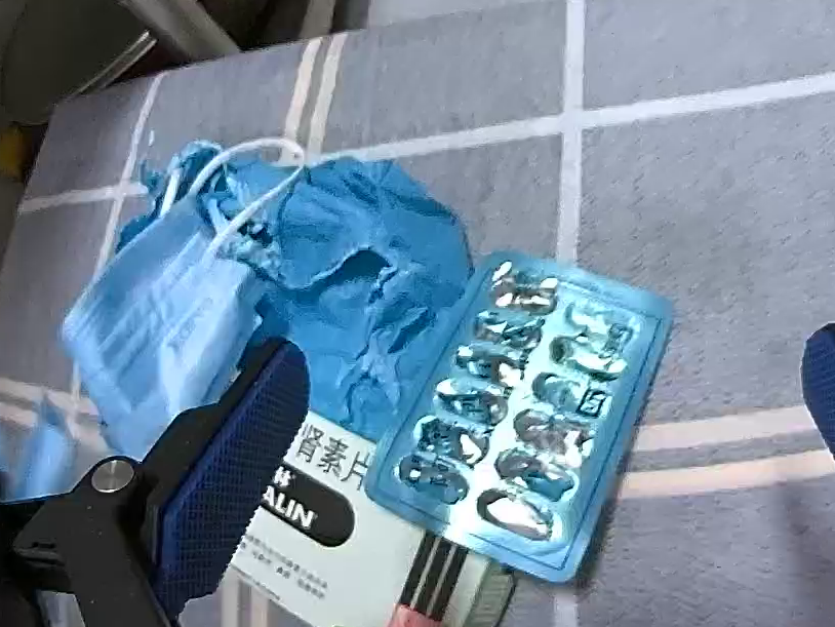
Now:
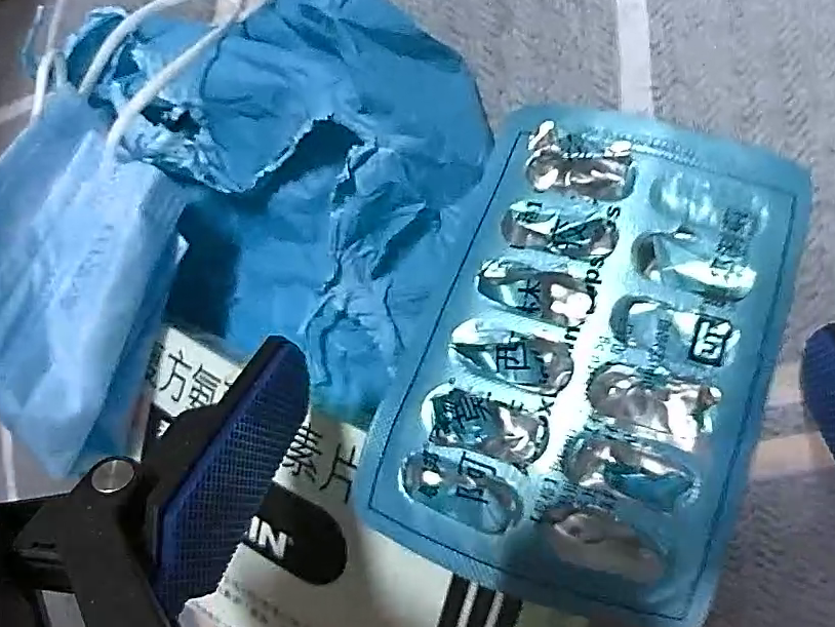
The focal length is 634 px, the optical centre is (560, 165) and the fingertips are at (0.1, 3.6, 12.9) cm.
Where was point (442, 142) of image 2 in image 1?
[440, 270]
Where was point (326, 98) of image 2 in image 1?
[367, 234]
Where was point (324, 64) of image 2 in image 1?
[367, 211]
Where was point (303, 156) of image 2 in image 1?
[346, 270]
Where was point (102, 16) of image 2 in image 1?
[201, 148]
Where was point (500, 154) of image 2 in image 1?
[475, 281]
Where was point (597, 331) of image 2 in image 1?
[524, 391]
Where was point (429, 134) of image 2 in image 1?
[432, 265]
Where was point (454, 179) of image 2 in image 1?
[446, 294]
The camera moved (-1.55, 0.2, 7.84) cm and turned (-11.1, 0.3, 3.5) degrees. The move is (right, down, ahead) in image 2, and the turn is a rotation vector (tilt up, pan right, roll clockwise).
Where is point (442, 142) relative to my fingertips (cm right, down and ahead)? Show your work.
Match in image 1: (440, 270)
Lens distortion: too large to triangulate
Depth ~ 13.5 cm
Right of the camera = (x - centre x) * depth / focal length = (442 - 560) * 13.5 / 634 = -2.5 cm
Down from the camera = (y - centre y) * depth / focal length = (142 - 165) * 13.5 / 634 = -0.5 cm
Offset = (right, down, depth) - fingertips = (-2.5, -0.5, 13.5) - (0.1, 3.6, 12.9) = (-2.6, -4.1, 0.6) cm
Between the fingers? no
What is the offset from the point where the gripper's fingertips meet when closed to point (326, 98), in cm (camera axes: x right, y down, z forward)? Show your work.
Match in image 1: (367, 234)
Lens distortion: small
With the camera's turn undone = (367, 234) rotated by (11.1, -0.3, -3.5) degrees = (365, 123)
Shift in x = 365 - 326 = 39 px
Pixels from centre = 365 - 560 = -195 px
Depth = (focal length * move right - pixels from centre * move ahead) / shift = (634 * (-1.55) - (-195) * 7.84) / 39 = (-982.7 - (-1528.8)) / 39 = 546.1 / 39 = 14.0 cm
Right of the camera ~ -5.4 cm
Down from the camera ~ -1.6 cm
Offset = (right, down, depth) - fingertips = (-5.4, -1.6, 14.0) - (0.1, 3.6, 12.9) = (-5.5, -5.2, 1.1) cm
Between the fingers? no
